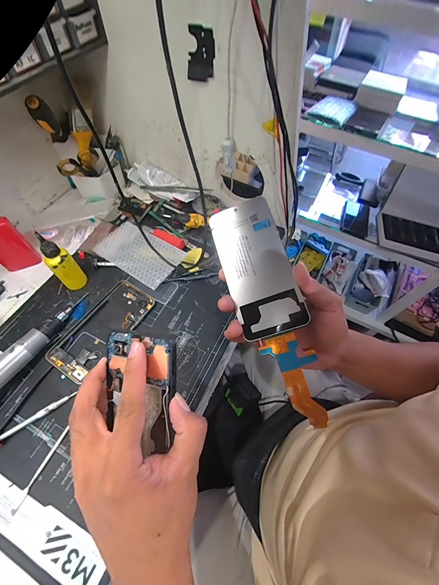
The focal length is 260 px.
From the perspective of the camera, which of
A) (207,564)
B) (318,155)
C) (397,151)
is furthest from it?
(318,155)

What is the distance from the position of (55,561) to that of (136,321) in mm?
285

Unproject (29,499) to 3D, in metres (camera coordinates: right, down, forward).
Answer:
(-0.225, 0.245, 0.304)

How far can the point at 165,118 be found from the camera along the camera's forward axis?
0.45 meters

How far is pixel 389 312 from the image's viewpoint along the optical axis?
89.0cm

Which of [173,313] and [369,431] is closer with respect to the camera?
[369,431]

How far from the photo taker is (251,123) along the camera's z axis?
396 mm

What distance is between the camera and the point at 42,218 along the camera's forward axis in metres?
0.54

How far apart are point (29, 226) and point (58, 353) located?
0.980 feet

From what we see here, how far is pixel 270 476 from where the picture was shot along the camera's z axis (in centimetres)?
37.8

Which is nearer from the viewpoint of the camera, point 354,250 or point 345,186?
point 345,186

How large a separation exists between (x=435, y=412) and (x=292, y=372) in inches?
4.77

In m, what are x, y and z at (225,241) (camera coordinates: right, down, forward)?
(0.007, -0.060, 0.306)

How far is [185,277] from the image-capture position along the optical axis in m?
0.47

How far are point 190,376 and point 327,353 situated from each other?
196 mm

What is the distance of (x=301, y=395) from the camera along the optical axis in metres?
0.26

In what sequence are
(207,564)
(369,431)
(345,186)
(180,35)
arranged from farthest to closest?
(345,186)
(207,564)
(180,35)
(369,431)

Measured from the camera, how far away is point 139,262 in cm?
45.1

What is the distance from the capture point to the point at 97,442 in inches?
7.67

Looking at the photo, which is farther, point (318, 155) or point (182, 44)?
point (318, 155)

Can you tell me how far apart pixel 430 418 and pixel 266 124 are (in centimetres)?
38.0

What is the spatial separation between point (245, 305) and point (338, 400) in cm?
33.9

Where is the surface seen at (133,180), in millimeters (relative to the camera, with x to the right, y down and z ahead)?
(-191, -250, 569)
